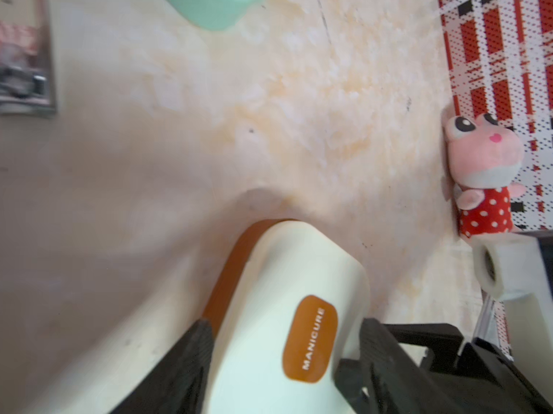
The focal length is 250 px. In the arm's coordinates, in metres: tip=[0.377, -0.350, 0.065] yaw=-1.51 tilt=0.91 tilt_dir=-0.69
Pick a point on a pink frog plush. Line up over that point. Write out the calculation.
Pink frog plush: at (486, 148)
Going straight down, the gripper lands at: (254, 318)
Offset right in the picture ≈ 0.359 m
Offset up in the picture ≈ 0.143 m
Picture right, in the arm's axes = (cos(yaw), sin(yaw)) = (cos(-1.51), sin(-1.51)) = (0.061, -0.998)
Picture up, in the arm's axes = (-sin(yaw), cos(yaw)) = (0.998, 0.061)
Move = offset right × picture right + offset up × picture up = 0.359 × (0.061, -0.998) + 0.143 × (0.998, 0.061) = (0.165, -0.350) m
Goal = tip + move = (0.377, -0.350) + (0.165, -0.350) = (0.542, -0.700) m
Distance to move = √(0.165² + (-0.350)²) = 0.387 m
Lined up to begin with (within 0.02 m)? 0.387 ≥ 0.02, so no
